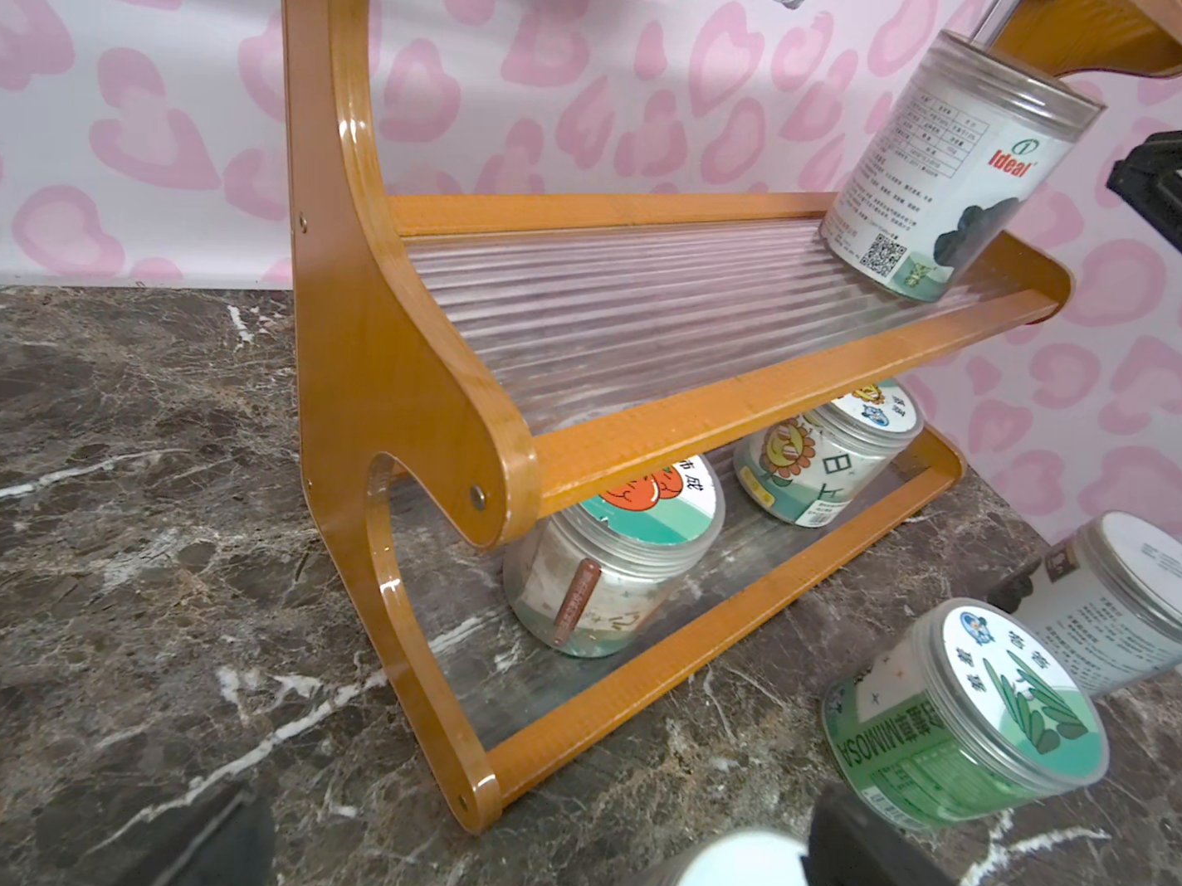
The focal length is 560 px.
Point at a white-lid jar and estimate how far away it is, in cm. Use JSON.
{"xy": [605, 557], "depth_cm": 22.6}
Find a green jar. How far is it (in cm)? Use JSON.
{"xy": [964, 731], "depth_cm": 24.4}
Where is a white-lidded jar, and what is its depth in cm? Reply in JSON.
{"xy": [1125, 603], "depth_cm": 32.2}
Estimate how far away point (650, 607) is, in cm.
25.9
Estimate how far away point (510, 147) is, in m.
0.447
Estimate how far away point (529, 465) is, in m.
0.134
